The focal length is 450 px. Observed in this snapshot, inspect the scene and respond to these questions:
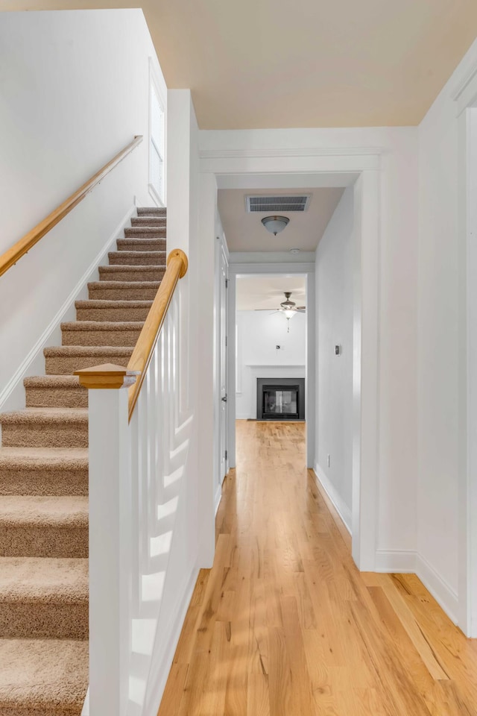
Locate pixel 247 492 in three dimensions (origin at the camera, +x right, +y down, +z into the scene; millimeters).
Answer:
(86, 1243, 4172)

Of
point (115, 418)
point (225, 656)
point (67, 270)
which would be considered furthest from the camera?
point (67, 270)

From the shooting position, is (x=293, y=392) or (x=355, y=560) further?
(x=293, y=392)

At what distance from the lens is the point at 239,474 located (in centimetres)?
486

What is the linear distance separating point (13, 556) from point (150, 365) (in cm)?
101

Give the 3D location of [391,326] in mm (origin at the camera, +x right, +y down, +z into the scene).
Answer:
(876, -181, 2584)

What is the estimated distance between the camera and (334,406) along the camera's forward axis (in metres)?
3.90

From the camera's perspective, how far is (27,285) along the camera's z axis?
2.59 meters

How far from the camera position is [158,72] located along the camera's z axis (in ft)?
19.5

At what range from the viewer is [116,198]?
4211 millimetres

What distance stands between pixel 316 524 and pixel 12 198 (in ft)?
9.47

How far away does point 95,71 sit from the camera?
3.68 m

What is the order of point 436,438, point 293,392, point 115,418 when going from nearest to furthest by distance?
point 115,418 < point 436,438 < point 293,392

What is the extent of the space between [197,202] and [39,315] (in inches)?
46.4

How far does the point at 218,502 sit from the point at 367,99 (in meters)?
3.04

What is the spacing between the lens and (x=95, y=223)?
12.1 ft

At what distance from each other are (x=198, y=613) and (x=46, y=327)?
188 cm

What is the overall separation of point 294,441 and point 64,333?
474 cm

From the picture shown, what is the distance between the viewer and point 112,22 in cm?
417

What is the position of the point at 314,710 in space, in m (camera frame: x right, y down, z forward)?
(0.26, 1.20, 1.54)

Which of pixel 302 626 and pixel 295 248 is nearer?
pixel 302 626

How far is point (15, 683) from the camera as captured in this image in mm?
1314

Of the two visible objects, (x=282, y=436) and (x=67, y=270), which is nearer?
(x=67, y=270)
